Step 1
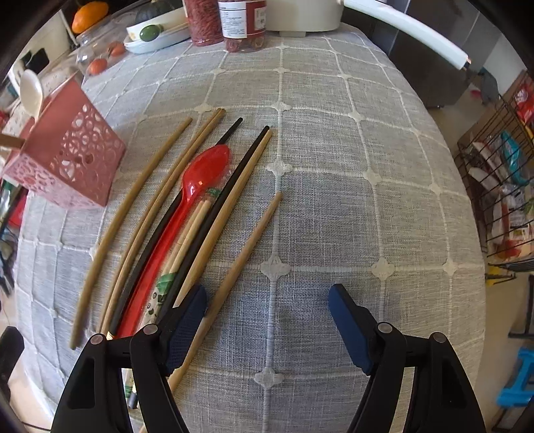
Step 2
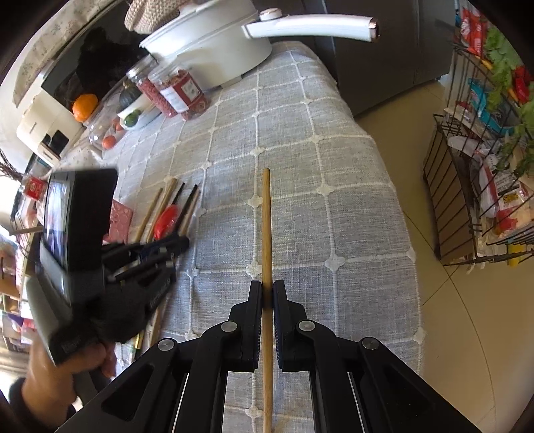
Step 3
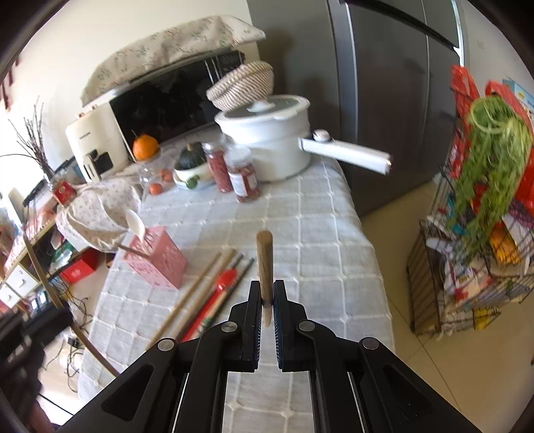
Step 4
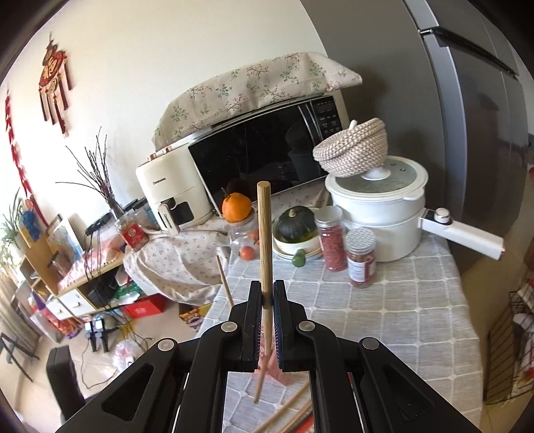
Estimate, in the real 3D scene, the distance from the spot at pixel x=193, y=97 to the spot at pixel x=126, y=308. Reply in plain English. The distance is about 1.150 metres.
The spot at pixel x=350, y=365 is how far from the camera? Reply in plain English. Close to 0.060 metres.
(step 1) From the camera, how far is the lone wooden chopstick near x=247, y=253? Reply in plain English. About 0.125 metres from the camera.
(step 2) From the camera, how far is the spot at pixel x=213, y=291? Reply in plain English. I'd say 0.194 metres.
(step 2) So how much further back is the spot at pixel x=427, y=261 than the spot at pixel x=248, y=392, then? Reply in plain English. By about 0.235 metres.
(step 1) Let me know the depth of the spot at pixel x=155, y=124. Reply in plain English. I'd say 0.156 metres.
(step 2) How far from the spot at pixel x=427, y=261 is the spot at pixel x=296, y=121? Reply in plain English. My estimate is 0.431 metres.
